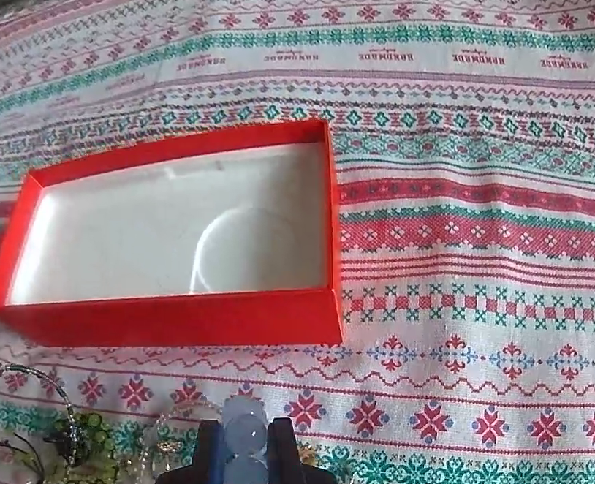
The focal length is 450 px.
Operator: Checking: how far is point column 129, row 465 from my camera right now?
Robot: roughly 7.3 inches
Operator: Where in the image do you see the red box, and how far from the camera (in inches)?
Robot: column 172, row 327, 7.6 inches
